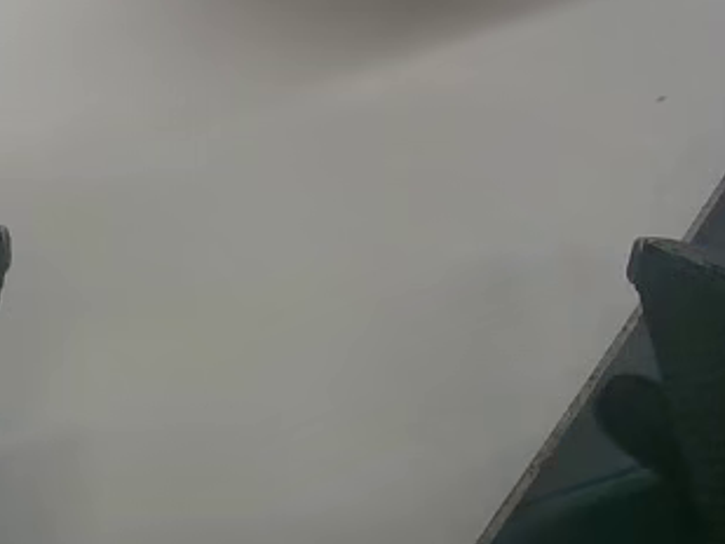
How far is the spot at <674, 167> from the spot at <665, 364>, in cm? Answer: 6 cm
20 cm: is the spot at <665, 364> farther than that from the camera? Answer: no
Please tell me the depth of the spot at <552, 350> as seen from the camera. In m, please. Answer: 0.14 m
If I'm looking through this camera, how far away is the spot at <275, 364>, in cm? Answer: 13 cm
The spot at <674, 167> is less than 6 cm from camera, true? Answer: no
